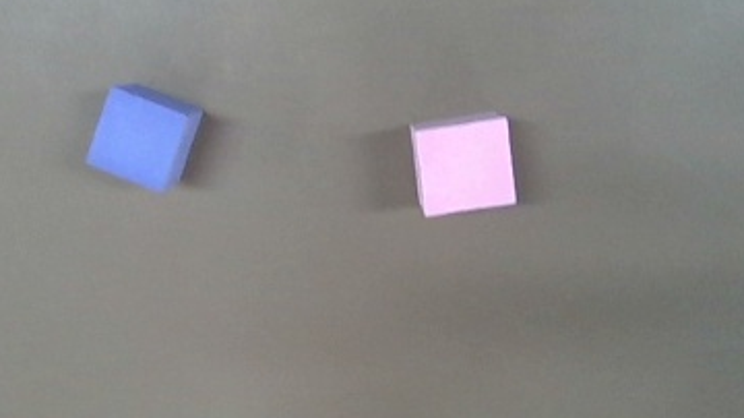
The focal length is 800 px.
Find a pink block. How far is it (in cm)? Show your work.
Location: (463, 156)
Endpoints: (417, 171), (511, 157)
Apparent span = sqrt((511 - 417)^2 + (171 - 157)^2) = 95 px
Real span ≈ 6.4 cm
Depth = focal length * real span / apparent span = 800 * 6.4 / 95 = 53.9 cm
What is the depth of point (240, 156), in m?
0.627
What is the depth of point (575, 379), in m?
0.627
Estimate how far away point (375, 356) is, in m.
0.642
